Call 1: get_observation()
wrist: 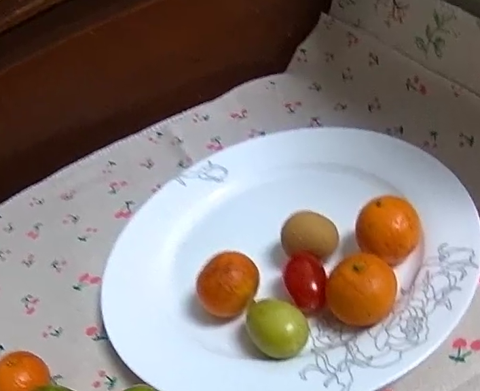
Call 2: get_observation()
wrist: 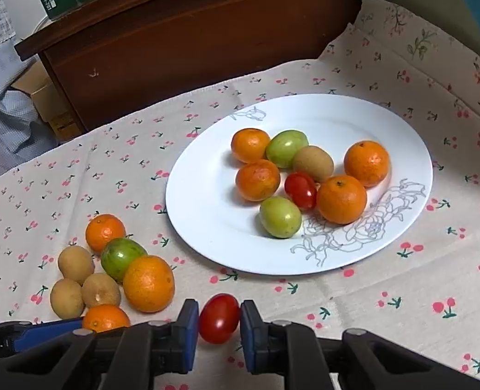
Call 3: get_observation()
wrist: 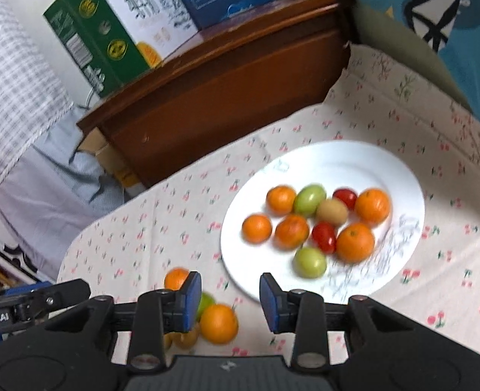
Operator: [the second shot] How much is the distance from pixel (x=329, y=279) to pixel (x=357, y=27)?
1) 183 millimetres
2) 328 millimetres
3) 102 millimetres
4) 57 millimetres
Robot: 2
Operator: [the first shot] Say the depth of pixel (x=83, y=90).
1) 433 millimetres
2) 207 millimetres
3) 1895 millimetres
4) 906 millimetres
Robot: 1
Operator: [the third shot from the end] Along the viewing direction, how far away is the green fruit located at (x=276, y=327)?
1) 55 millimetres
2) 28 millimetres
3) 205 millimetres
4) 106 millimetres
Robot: 3
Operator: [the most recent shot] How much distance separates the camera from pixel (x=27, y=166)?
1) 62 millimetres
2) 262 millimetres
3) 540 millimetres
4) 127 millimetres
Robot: 3
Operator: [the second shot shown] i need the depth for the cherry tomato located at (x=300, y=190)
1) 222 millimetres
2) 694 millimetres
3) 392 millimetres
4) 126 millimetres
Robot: 1
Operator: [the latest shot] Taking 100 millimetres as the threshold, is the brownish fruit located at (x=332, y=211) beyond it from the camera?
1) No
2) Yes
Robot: 2
